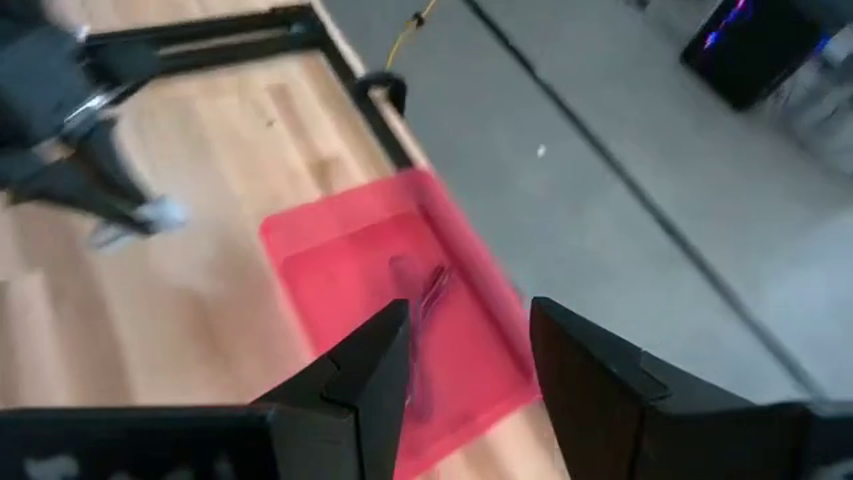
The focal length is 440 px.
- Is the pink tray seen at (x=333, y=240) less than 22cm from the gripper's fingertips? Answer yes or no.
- No.
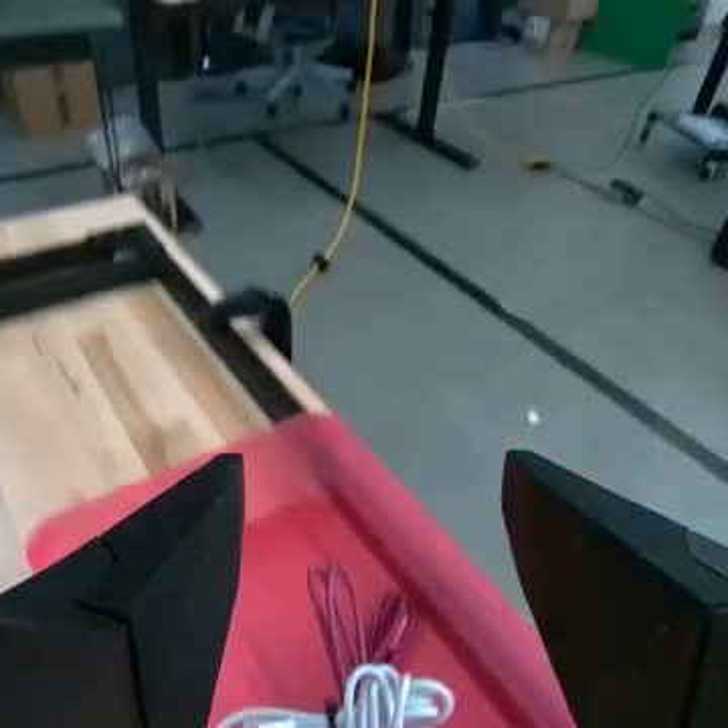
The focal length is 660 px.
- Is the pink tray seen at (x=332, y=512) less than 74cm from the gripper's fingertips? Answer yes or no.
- Yes.
